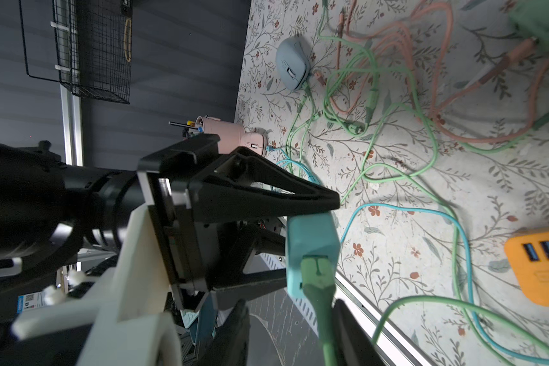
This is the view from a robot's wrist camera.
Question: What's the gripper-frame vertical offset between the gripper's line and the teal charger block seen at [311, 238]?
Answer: 19 millimeters up

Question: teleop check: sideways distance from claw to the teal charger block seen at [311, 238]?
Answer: 9 millimeters right

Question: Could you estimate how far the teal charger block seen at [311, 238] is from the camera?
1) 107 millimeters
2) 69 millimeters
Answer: 1) 107 millimeters

